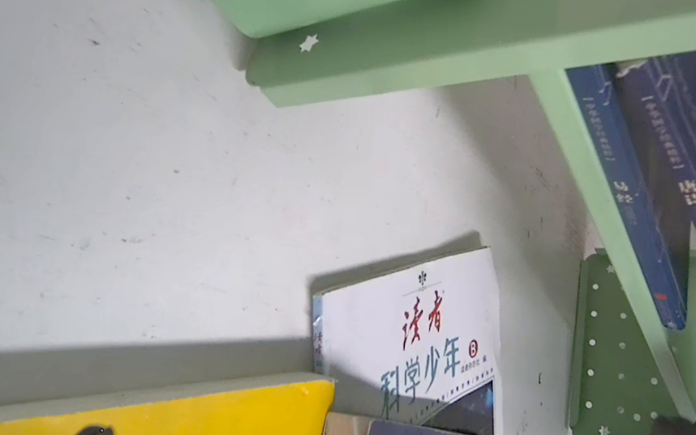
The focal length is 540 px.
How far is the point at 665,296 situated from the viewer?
247 millimetres

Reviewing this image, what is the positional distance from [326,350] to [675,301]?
164 millimetres

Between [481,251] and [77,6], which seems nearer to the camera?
[77,6]

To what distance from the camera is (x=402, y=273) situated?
1.002ft

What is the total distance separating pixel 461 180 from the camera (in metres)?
0.38

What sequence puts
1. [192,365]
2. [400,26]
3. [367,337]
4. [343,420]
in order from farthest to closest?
[367,337]
[343,420]
[192,365]
[400,26]

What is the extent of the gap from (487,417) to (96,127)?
0.31 metres

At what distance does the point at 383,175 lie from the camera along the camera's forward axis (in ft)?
0.99

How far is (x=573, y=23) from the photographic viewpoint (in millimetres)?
141

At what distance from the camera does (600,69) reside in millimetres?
155

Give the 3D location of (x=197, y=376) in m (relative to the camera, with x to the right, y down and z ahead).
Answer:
(-0.053, 0.052, 0.211)

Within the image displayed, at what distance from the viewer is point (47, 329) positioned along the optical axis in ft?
0.55

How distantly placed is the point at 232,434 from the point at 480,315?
0.701 ft

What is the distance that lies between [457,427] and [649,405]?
0.28 meters

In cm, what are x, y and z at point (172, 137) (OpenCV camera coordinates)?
(-6.2, -2.7, 19.7)

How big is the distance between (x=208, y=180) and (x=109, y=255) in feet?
0.14

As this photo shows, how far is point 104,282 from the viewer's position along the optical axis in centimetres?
18.1

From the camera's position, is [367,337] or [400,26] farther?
[367,337]

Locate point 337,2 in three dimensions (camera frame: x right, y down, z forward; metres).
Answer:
(-0.004, -0.068, 0.178)

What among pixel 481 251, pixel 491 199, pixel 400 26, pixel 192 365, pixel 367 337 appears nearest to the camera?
pixel 400 26

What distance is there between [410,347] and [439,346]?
0.03 metres

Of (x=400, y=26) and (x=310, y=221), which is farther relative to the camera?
(x=310, y=221)

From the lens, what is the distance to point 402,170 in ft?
1.04
